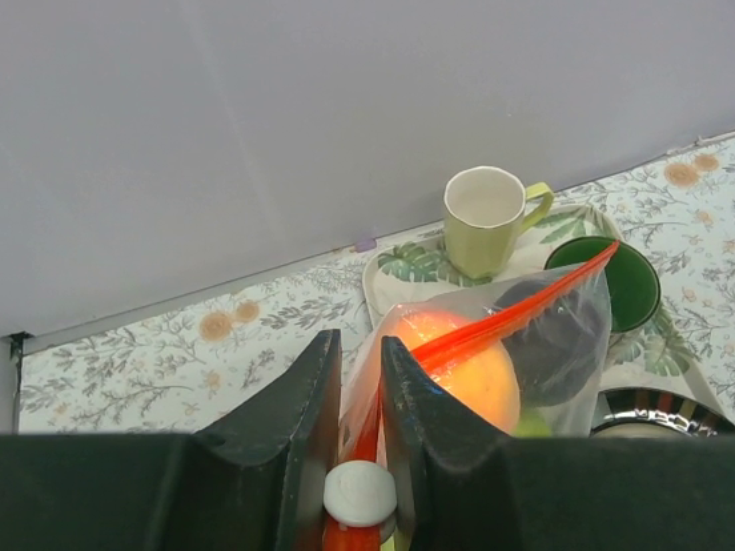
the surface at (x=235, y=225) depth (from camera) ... 59.1cm
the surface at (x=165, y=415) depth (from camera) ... 56.7cm
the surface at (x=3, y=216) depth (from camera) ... 49.3cm
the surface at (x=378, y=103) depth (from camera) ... 50.7cm
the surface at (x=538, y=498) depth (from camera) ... 3.1cm
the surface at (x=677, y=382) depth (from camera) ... 52.6cm
